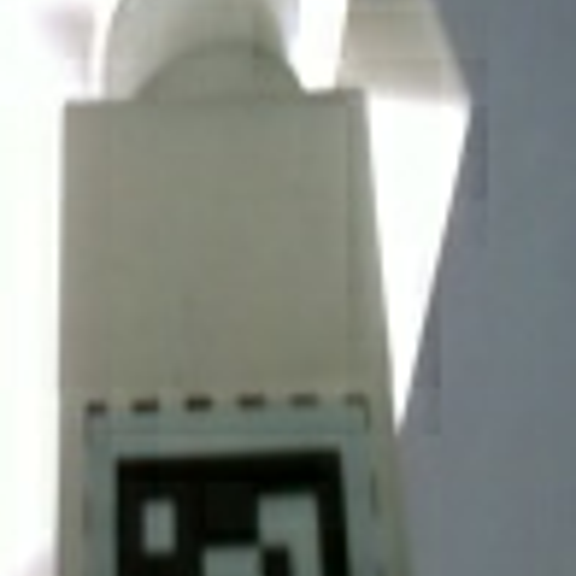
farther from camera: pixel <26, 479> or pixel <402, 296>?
pixel <26, 479>
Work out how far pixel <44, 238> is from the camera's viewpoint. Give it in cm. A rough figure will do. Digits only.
20
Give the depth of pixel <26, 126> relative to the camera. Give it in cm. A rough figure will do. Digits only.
19
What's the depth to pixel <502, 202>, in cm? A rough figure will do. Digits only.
22
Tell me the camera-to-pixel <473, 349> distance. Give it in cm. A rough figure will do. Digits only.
24
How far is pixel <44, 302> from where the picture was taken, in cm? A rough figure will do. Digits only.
21
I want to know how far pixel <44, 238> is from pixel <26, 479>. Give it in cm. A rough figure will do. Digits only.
4
